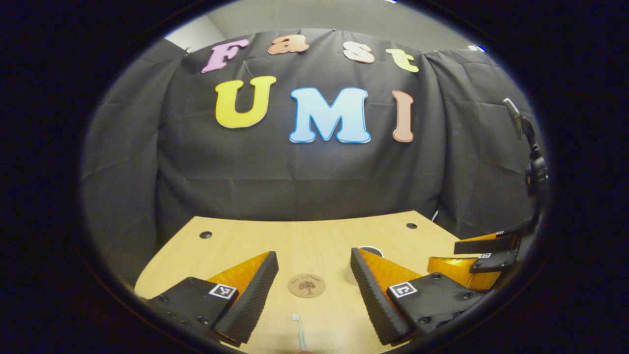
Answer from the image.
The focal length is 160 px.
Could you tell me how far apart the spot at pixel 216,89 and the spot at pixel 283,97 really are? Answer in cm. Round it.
39 centimeters
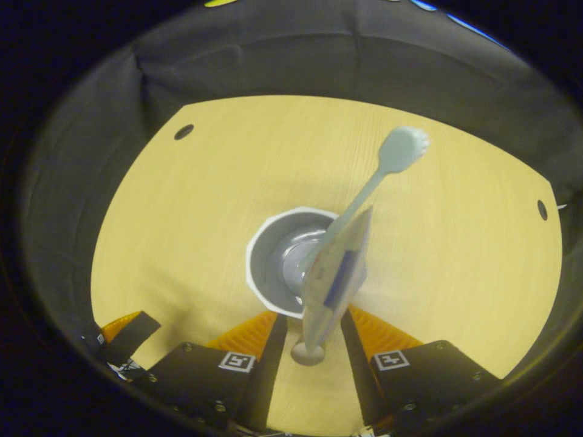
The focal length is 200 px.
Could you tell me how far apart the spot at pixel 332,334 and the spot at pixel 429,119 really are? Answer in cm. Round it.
46 centimeters
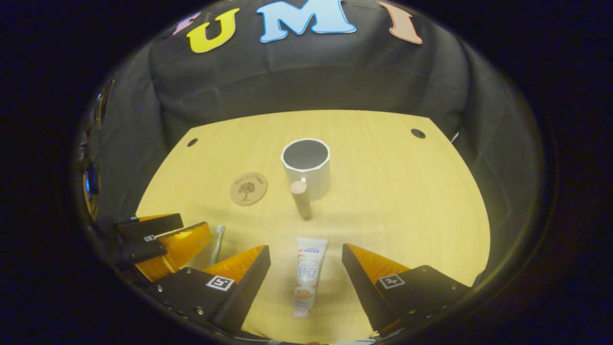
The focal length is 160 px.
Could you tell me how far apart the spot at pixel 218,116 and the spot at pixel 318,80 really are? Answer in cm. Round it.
51 centimeters
